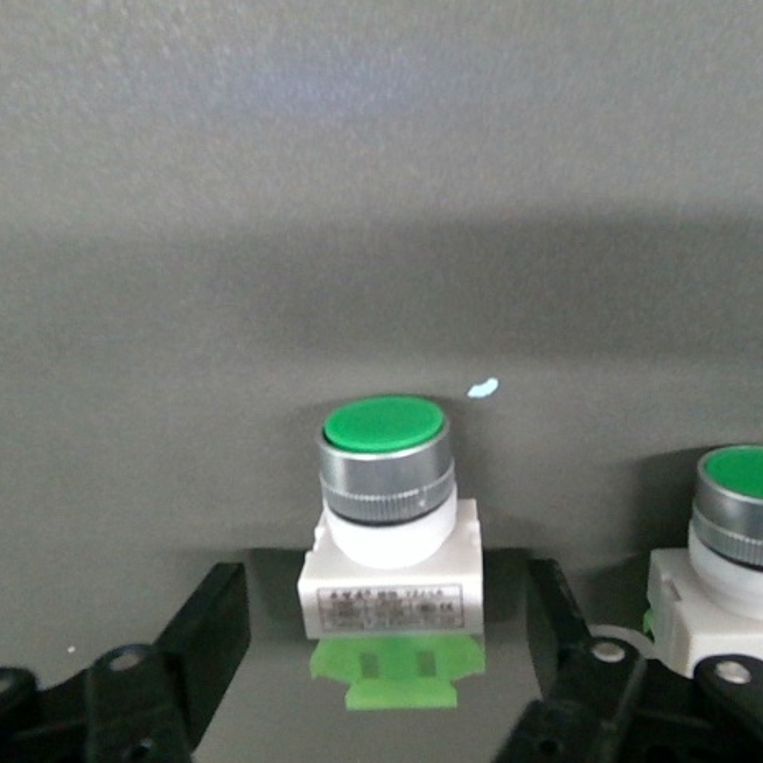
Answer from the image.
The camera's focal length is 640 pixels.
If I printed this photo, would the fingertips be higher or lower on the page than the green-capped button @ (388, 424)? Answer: The fingertips are lower in the photo.
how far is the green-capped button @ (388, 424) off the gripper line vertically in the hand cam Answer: Should be 55 mm up.
